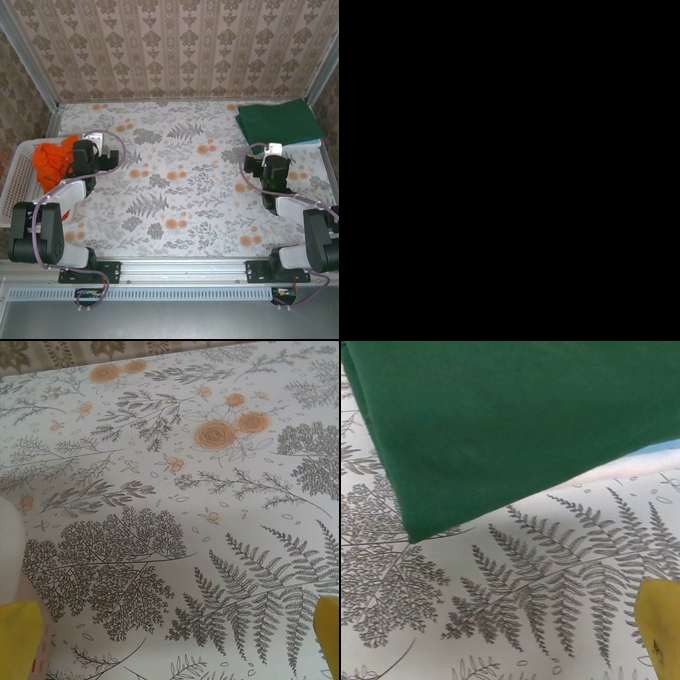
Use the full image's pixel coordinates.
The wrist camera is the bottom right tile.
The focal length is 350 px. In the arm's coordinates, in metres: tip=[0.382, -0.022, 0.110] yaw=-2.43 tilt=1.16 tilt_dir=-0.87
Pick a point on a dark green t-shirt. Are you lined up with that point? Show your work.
Dark green t-shirt: pixel (529, 378)
Going straight down, the gripper lands at: (458, 672)
Error right in the image ≈ 0.046 m
Error up in the image ≈ 0.153 m
Image right, in the arm's axes = (cos(yaw), sin(yaw)) = (cos(-2.43), sin(-2.43)) = (-0.757, -0.653)
Image up, in the arm's axes = (-sin(yaw), cos(yaw)) = (0.653, -0.757)
Move = error right * image right + error up * image up = 0.046 * (-0.757, -0.653) + 0.153 * (0.653, -0.757) = (0.065, -0.146) m
Target = tip + move = (0.382, -0.022) + (0.065, -0.146) = (0.447, -0.168) m
Length of the move = sqrt(0.065^2 + (-0.146)^2) = 0.160 m
Lined up (within 0.02 m)? 0.160 >= 0.02, so no
